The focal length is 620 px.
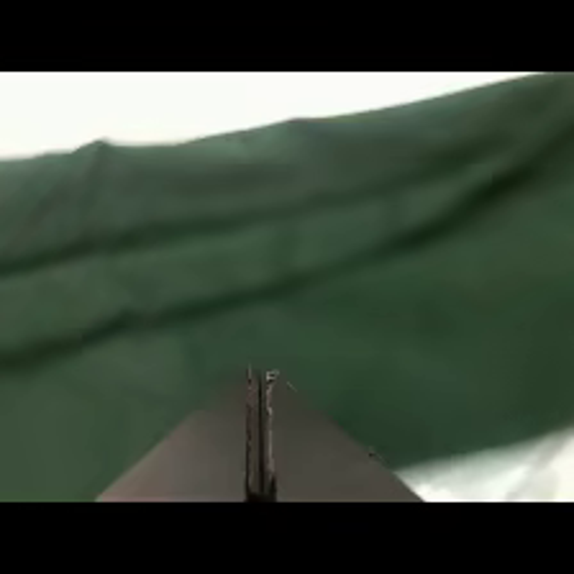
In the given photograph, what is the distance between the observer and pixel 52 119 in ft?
0.889

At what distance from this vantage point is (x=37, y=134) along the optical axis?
0.880ft

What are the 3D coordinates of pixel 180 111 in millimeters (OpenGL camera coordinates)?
(-42, 91, -301)

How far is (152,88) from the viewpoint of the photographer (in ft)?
0.963

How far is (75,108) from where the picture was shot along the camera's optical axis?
0.276m

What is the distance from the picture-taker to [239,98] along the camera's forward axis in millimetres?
315

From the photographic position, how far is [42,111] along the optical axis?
269 mm

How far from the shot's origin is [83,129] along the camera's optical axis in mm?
278

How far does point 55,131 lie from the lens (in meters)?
0.272

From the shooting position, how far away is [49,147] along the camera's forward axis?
0.271 meters
